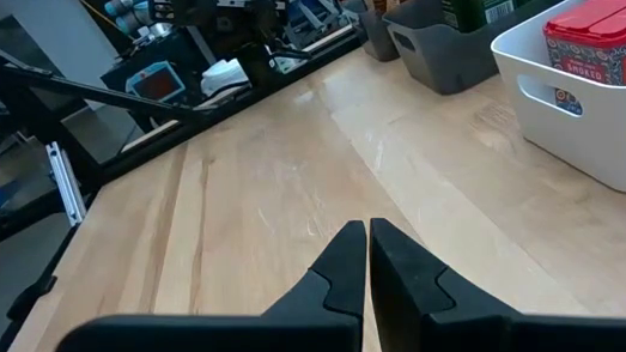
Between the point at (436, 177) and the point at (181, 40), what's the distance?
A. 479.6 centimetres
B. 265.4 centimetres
B
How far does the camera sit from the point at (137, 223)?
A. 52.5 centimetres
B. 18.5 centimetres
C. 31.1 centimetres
A
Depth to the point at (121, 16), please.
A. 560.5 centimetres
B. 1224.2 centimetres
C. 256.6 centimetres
C
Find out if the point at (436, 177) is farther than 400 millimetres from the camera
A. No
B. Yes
A
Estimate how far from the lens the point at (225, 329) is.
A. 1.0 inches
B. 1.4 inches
B
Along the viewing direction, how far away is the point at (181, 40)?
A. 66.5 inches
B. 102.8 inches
B
